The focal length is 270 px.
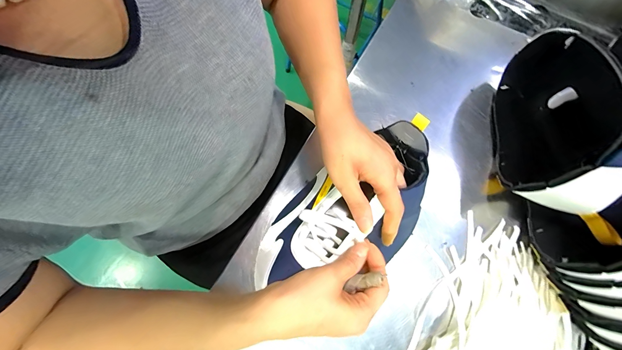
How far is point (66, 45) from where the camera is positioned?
0.157 m

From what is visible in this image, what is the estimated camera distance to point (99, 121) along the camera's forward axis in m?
0.169

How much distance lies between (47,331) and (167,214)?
12.3 cm

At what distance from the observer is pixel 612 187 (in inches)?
10.85

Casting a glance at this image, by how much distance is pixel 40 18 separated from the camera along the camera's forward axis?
146 millimetres

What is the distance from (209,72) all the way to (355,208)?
0.176m

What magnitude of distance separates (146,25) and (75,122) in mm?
72

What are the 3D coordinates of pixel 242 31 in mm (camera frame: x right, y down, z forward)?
(-55, -114, 213)

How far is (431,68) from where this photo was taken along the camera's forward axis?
0.452m

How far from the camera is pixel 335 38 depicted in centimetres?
31.6

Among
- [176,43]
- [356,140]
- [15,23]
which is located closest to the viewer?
[15,23]

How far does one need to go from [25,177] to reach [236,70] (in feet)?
0.483

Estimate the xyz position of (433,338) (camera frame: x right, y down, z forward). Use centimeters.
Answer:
(13.8, 18.5, 30.3)

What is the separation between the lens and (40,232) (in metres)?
0.218

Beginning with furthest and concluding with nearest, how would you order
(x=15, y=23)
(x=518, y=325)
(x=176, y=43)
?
(x=518, y=325) > (x=176, y=43) > (x=15, y=23)

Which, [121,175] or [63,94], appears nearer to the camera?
[63,94]

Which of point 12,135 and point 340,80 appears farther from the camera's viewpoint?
point 340,80

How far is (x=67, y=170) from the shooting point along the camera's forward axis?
164mm

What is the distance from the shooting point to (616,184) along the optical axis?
10.77 inches

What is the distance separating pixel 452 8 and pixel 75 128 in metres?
0.577

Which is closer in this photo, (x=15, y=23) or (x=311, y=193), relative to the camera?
(x=15, y=23)

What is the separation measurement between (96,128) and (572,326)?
1.620ft

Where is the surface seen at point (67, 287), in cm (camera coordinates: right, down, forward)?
(-23.0, 10.6, 25.3)
